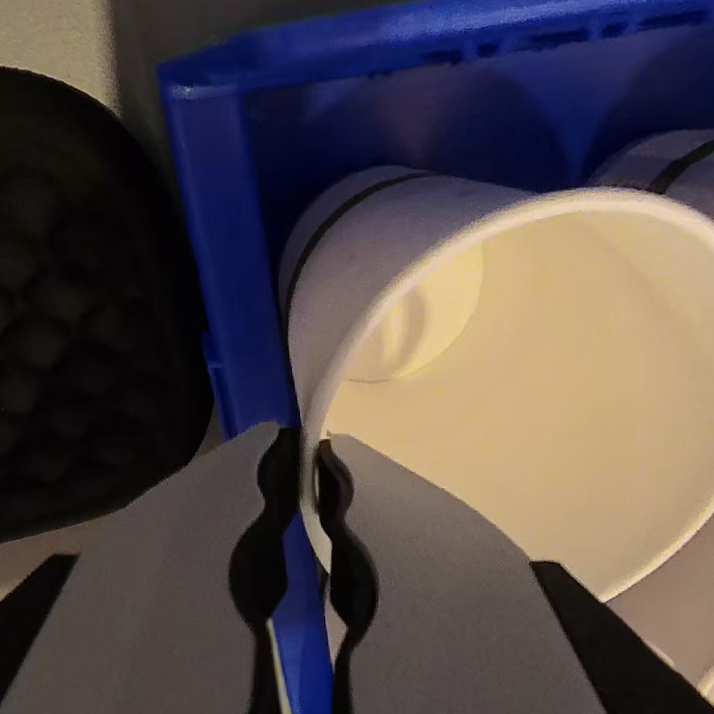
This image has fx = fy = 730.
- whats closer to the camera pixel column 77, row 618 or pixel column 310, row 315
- Pixel column 77, row 618, it seems.
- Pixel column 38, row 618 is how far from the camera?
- Somewhere near 3.0 in.
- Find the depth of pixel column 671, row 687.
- It's roughly 2.9 in from the lens.
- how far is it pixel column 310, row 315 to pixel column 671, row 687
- ~3.7 in
